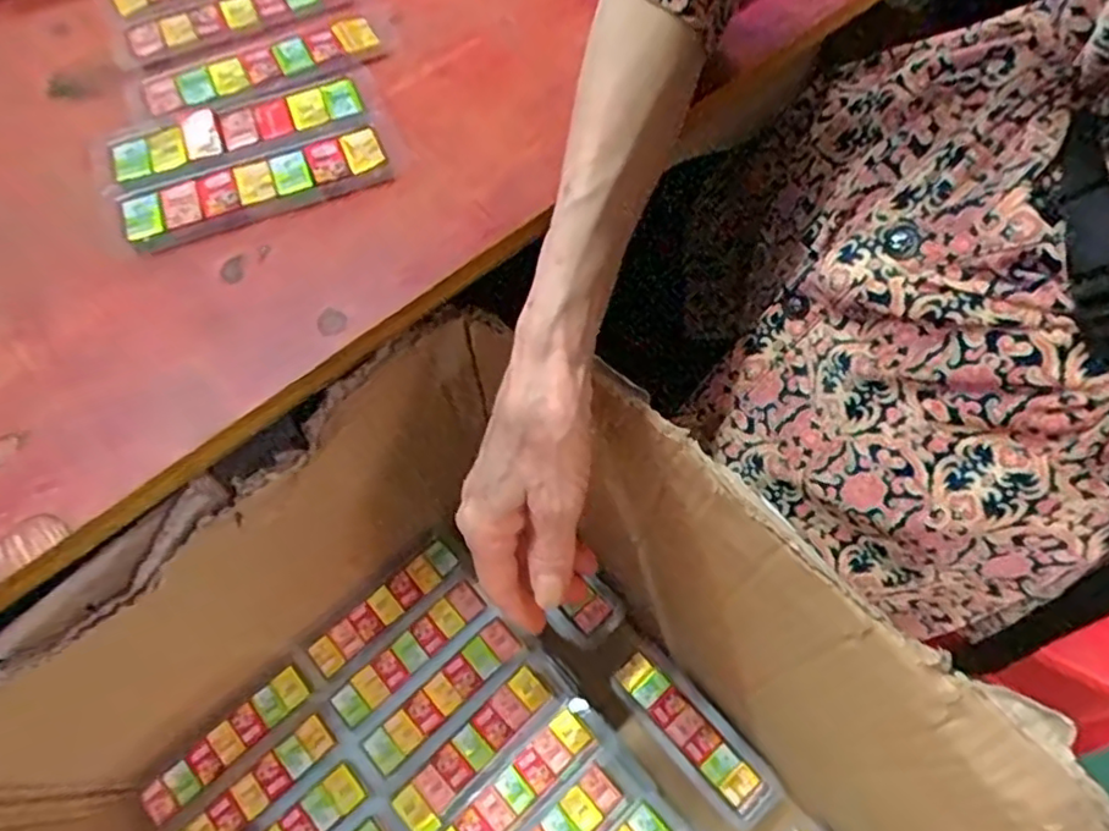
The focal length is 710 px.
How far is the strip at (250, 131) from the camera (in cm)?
34.2
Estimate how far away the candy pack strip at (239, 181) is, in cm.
32.9
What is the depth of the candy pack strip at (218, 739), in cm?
47.9
